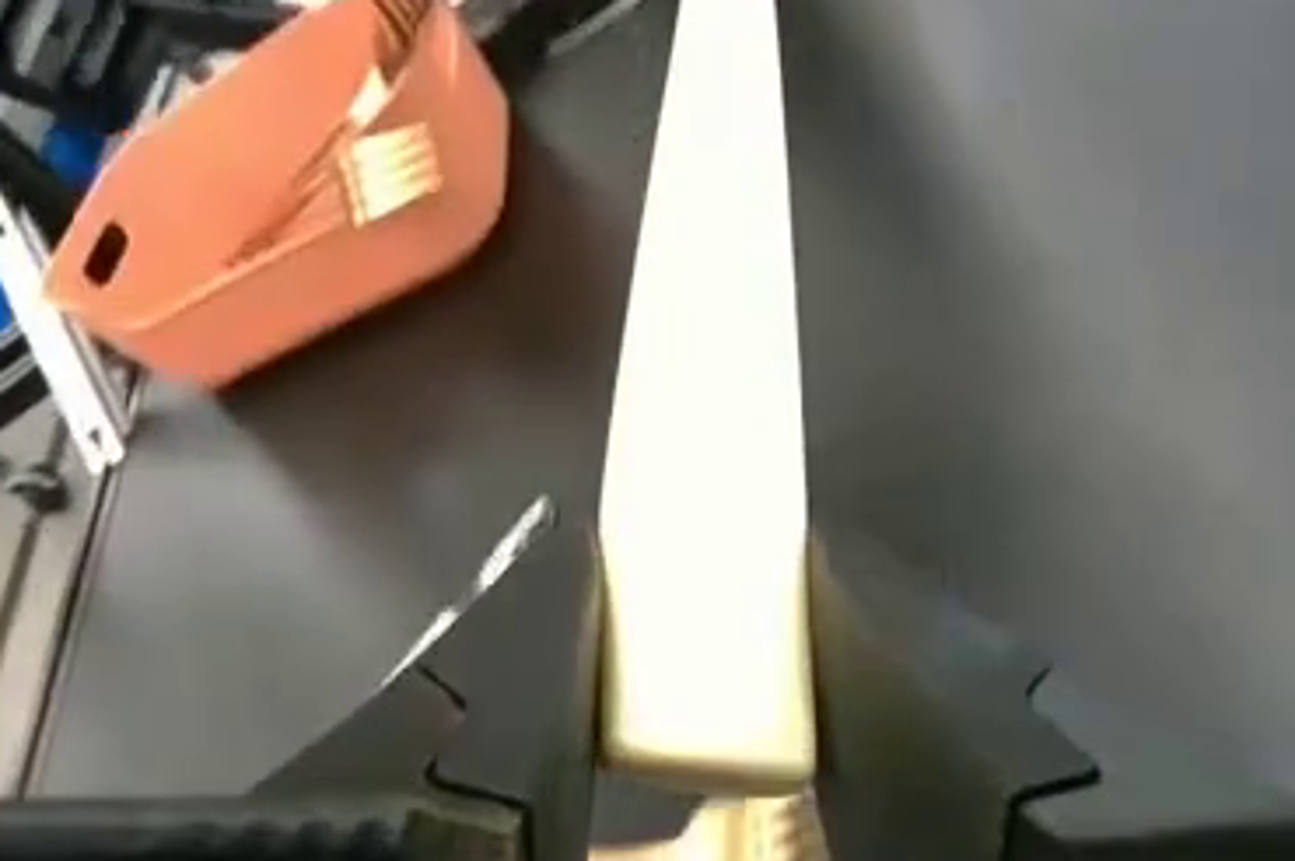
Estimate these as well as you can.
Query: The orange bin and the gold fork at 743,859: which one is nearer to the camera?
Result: Depth-wise, of the orange bin and the gold fork at 743,859, the nearer is the gold fork.
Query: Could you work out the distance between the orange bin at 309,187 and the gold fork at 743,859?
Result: The direct distance between the orange bin at 309,187 and the gold fork at 743,859 works out to 40.7 centimeters.
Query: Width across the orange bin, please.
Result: Side to side, the width of the orange bin is about 19.5 centimeters.
